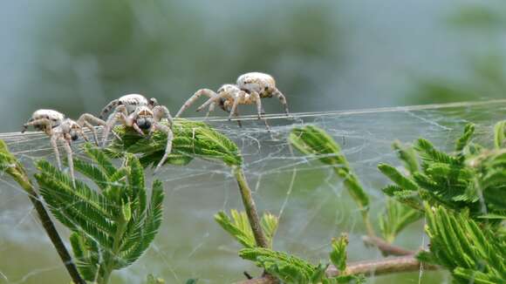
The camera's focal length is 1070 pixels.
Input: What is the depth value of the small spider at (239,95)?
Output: Approximately 20.9 cm.
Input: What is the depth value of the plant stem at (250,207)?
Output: Approximately 16.6 cm.
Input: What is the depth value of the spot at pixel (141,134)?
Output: Approximately 16.9 cm.
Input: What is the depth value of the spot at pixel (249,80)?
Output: Approximately 21.4 cm.
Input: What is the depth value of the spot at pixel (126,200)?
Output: Approximately 15.1 cm.
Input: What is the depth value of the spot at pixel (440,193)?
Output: Approximately 16.0 cm.
